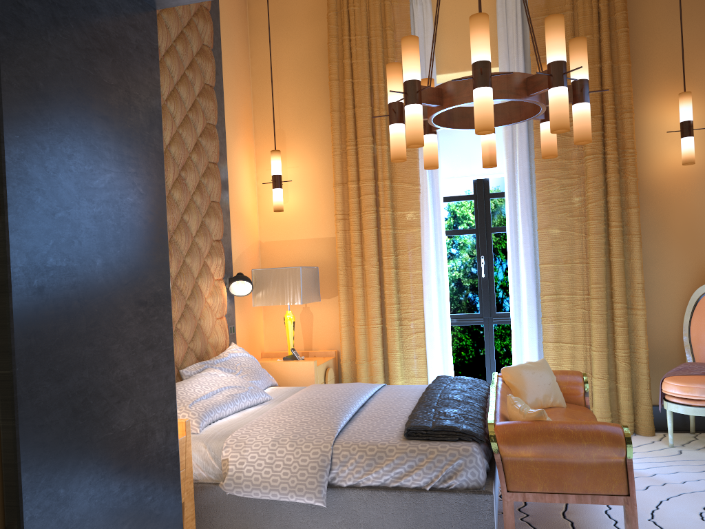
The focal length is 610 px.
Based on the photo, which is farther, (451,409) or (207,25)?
(207,25)

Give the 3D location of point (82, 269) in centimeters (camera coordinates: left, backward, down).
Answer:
(61, -137, -2)

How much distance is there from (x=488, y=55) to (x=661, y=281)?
291 cm

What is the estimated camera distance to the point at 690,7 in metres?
4.71

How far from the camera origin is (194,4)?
4.40m

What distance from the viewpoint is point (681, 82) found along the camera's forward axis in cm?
473

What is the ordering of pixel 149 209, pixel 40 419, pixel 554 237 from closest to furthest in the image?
pixel 40 419 → pixel 149 209 → pixel 554 237

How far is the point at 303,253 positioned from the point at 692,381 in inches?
126

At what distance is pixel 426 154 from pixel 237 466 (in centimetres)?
204

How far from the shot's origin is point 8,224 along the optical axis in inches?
46.2

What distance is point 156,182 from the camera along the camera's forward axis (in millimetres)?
1688

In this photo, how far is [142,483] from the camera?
5.09 ft

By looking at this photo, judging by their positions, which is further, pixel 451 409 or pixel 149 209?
pixel 451 409

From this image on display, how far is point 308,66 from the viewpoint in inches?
215

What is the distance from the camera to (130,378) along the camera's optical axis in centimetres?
153

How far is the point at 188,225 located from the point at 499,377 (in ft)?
7.77

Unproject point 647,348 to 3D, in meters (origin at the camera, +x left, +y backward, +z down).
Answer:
(-2.24, -4.63, 0.54)

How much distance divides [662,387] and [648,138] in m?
1.93

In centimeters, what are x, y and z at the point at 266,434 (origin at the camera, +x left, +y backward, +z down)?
(43, -309, 79)

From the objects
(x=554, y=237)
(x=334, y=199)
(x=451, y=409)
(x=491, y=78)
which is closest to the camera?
(x=491, y=78)

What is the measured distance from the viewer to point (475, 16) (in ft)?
9.02

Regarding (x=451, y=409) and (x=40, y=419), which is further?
(x=451, y=409)

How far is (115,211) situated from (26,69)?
1.23 ft
